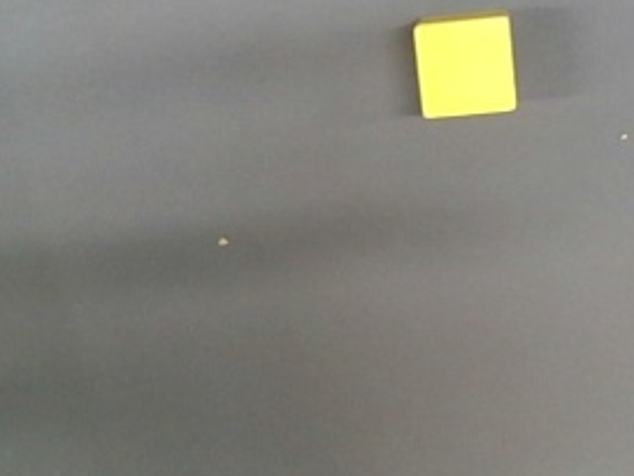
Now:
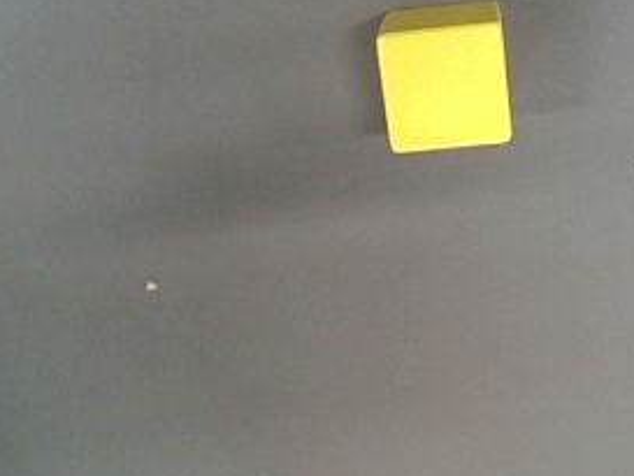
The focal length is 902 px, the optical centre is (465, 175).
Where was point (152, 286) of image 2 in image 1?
[223, 241]
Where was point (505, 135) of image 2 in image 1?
[511, 105]
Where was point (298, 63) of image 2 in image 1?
[349, 57]
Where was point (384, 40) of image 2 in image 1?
[419, 28]
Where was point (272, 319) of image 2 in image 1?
[319, 272]
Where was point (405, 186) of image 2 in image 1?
[430, 159]
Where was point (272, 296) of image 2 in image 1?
[320, 252]
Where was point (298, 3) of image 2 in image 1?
[352, 10]
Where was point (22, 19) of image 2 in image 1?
[138, 20]
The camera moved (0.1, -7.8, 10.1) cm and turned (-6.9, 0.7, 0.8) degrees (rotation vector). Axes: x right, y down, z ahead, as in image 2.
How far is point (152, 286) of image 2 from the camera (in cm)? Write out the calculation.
Match in image 1: (223, 241)
Lens distortion: small
With the camera's turn undone = (223, 241) rotated by (6.9, -0.7, -0.8) degrees = (212, 136)
Disparity in y = 136 - 286 = -150 px
Pixels from centre = 136 - 175 = -39 px
Depth = (focal length * move down - pixels from centre * move ahead) / disparity = (902 * (-7.8) - (-39) * 10.1) / (-150) = (-7035.6 - (-393.9)) / (-150) = -6641.7 / (-150) = 44.3 cm
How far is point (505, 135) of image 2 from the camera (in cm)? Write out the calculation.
Match in image 1: (511, 105)
Lens distortion: small
With the camera's turn undone = (511, 105) rotated by (6.9, -0.7, -0.8) degrees = (499, -6)
Disparity in y = -6 - 135 = -141 px
Pixels from centre = -6 - 175 = -181 px
Depth = (focal length * move down - pixels from centre * move ahead) / disparity = (902 * (-7.8) - (-181) * 10.1) / (-141) = (-7035.6 - (-1828.1)) / (-141) = -5207.5 / (-141) = 36.9 cm
